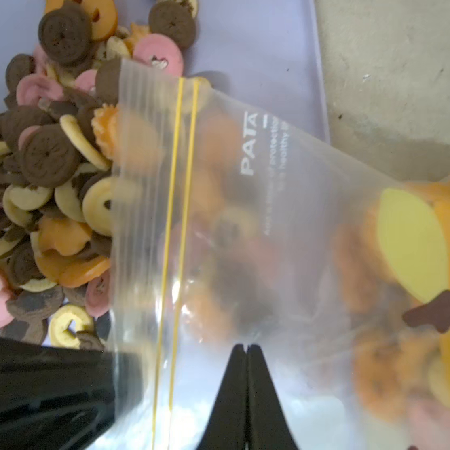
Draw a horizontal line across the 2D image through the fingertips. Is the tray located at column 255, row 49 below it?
no
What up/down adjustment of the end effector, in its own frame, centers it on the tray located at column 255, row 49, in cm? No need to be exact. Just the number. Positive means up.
9
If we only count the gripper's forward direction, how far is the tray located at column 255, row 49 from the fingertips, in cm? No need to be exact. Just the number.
15
